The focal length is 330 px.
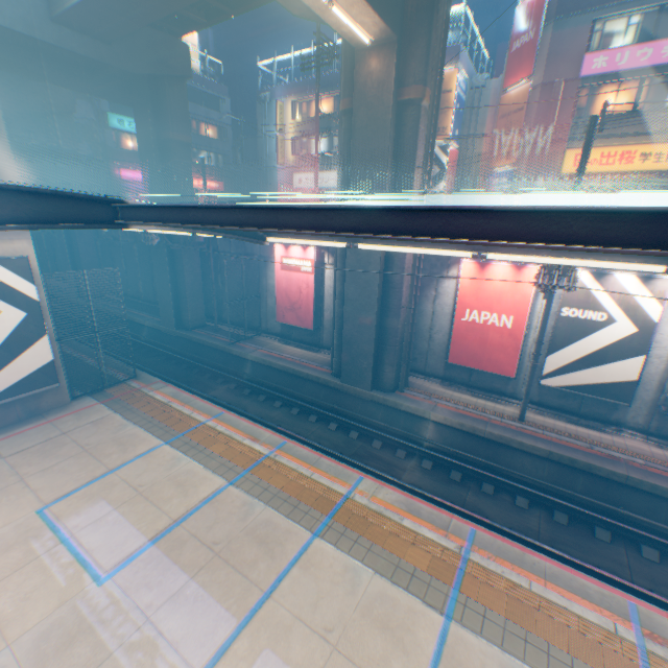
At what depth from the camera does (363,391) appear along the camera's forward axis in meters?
14.6

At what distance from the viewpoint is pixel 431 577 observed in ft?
22.6

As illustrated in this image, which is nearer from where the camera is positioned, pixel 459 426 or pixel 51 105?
pixel 459 426

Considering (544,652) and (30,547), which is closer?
(544,652)

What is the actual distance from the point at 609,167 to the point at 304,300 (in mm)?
18534

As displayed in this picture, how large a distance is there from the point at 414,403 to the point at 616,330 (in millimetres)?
7189

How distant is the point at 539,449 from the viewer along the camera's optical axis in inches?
443

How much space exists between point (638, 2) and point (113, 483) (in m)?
30.2

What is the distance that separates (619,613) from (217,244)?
74.1 ft

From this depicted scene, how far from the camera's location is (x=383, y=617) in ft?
20.1

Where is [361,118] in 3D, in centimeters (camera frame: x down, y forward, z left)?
(-758, 1175, -97)

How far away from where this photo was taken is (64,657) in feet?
17.8

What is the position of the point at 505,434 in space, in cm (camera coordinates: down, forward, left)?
(355, 1178, -606)

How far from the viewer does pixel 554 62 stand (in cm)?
1869

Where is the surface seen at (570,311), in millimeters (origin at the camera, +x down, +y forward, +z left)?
(-777, 11562, -8184)

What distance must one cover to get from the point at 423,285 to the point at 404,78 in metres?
7.50

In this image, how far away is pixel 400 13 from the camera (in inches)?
409

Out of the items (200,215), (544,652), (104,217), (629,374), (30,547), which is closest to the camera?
(200,215)

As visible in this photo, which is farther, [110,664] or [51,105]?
[51,105]

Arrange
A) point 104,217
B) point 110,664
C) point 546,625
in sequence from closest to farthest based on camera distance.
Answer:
point 104,217 < point 110,664 < point 546,625

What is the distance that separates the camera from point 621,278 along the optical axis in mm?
10609

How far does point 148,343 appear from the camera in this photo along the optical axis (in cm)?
2134

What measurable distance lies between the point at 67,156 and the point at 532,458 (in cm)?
3496
